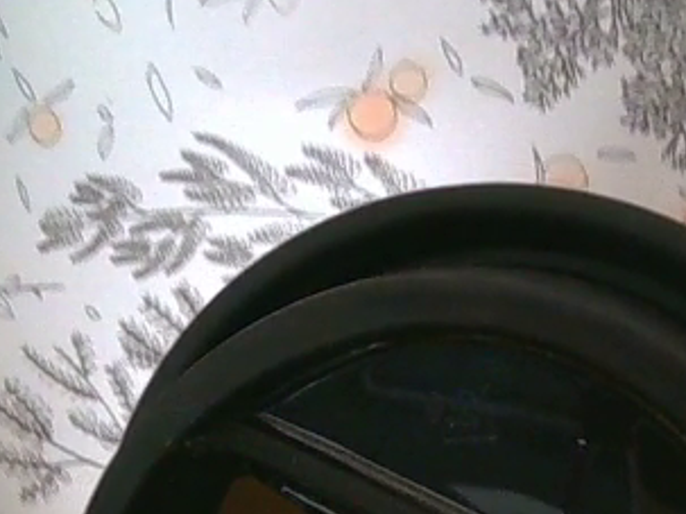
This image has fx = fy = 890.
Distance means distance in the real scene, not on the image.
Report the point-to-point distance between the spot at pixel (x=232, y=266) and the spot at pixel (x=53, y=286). 5.3 cm
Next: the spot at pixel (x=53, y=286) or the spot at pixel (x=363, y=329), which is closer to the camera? The spot at pixel (x=363, y=329)
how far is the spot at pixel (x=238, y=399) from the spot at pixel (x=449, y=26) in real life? 14.3 cm
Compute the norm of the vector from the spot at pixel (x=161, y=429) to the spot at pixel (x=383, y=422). 1.9 cm
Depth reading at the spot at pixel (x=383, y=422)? 7.4 cm
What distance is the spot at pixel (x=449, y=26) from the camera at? 20.0 cm
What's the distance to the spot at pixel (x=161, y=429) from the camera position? 7.8 cm
